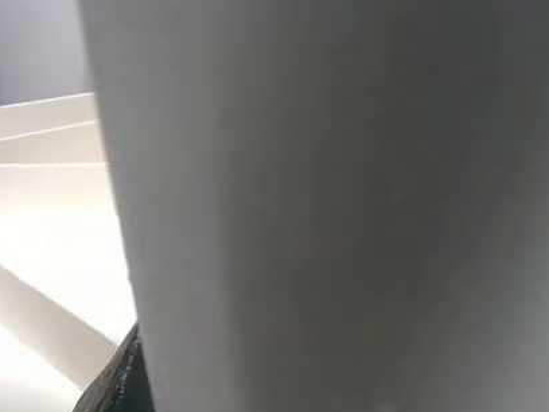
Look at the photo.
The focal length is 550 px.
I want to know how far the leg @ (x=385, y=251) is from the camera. Depth: 51 millimeters.
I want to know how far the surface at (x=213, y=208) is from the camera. Depth: 53 millimeters.
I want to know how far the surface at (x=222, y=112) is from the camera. Depth: 49 millimeters.
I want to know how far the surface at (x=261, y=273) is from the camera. Depth: 54 millimeters.
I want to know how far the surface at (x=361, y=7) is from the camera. Depth: 44 millimeters.
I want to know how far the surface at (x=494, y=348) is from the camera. Depth: 55 millimeters.
